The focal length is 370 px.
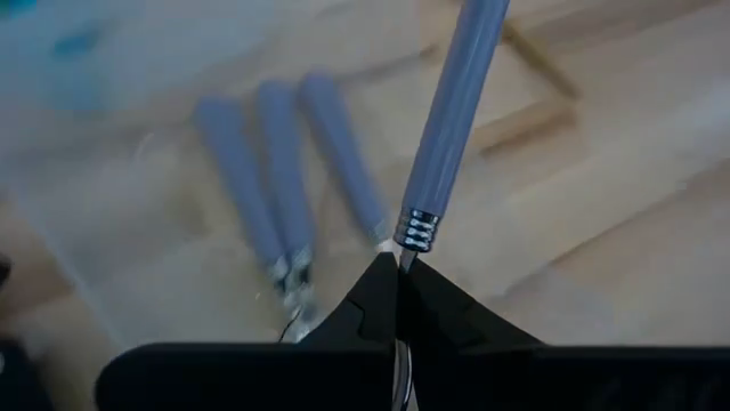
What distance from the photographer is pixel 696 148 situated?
0.886ft

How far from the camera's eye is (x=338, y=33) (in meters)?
0.21

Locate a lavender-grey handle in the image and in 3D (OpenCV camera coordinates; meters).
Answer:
(457,103), at (0.023, -0.027, 0.093)

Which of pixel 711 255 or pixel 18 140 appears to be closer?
pixel 18 140

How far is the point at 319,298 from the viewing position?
0.19 metres

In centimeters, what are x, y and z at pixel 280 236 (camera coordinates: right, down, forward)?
(-4.4, 1.4, 18.5)

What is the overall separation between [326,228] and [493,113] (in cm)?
12.7

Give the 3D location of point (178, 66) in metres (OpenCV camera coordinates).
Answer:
(-0.094, -0.071, 0.182)

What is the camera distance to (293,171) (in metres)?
0.18

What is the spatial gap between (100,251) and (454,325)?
0.17 metres

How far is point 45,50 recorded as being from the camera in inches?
6.61

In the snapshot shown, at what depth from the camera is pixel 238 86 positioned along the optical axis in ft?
0.62

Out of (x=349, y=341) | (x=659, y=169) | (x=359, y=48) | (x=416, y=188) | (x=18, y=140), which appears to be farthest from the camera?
(x=659, y=169)

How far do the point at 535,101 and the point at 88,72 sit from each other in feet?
0.82

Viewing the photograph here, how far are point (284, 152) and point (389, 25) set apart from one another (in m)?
0.10

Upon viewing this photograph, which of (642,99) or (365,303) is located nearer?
(365,303)

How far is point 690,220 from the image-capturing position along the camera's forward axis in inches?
10.39

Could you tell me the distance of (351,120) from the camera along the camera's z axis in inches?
8.06
